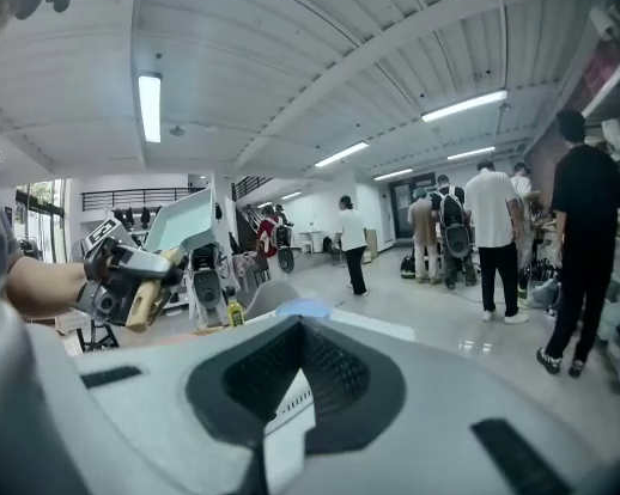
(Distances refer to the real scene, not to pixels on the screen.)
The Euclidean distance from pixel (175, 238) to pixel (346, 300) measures 2.67 metres.
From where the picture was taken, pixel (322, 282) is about 3.71 metres away.
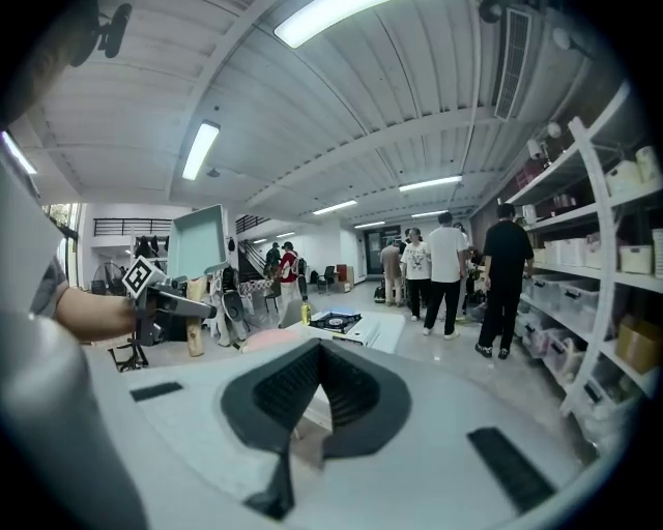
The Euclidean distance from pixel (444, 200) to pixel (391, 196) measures 2.17 metres.
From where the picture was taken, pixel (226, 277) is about 2.01 metres away.
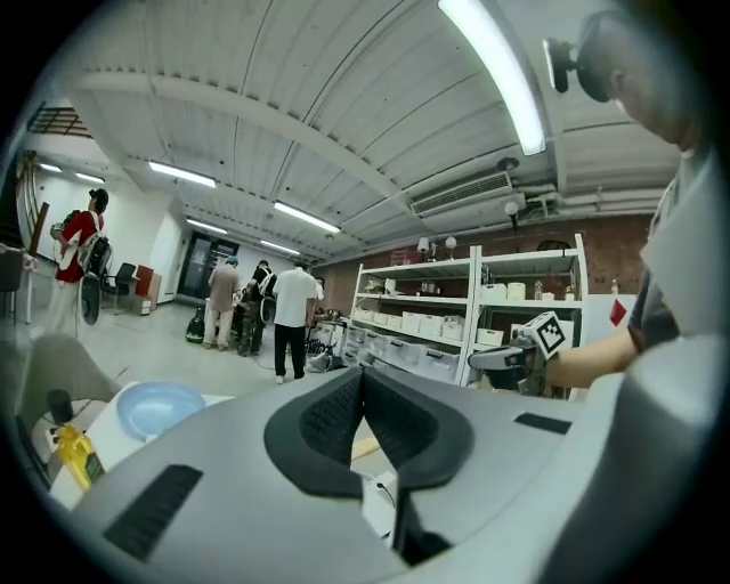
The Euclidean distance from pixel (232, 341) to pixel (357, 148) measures 3.82 metres.
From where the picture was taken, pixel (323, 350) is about 3.02 metres away.
